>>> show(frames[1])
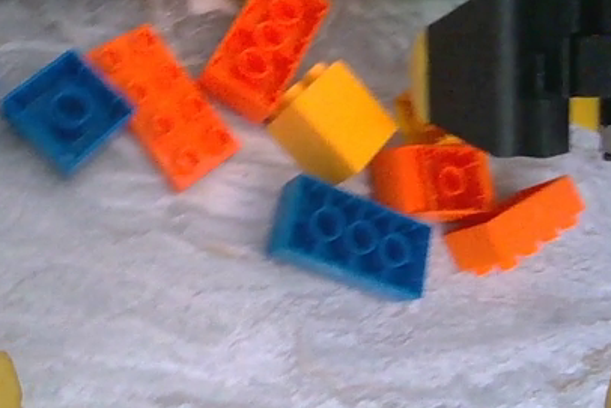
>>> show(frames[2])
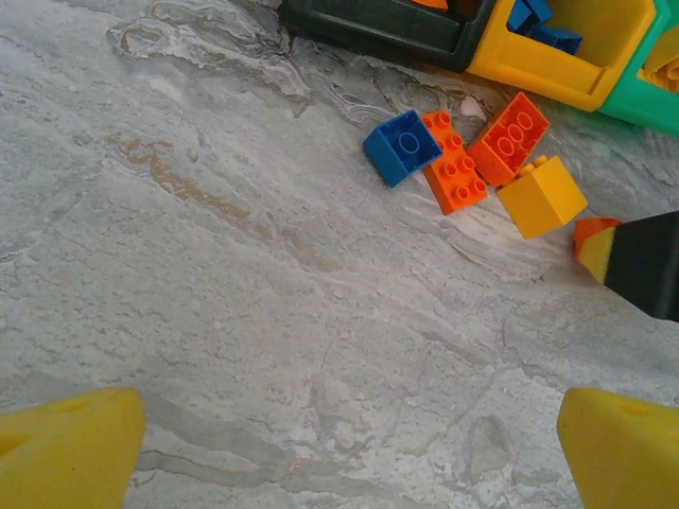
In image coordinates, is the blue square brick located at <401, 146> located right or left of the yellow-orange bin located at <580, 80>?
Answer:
left
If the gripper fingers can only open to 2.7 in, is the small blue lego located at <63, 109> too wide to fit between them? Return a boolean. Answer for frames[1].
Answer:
false
